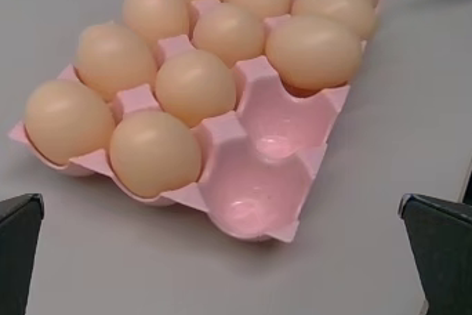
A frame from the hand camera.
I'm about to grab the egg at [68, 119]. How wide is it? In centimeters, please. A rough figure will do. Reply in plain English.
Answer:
Around 4 centimeters across.
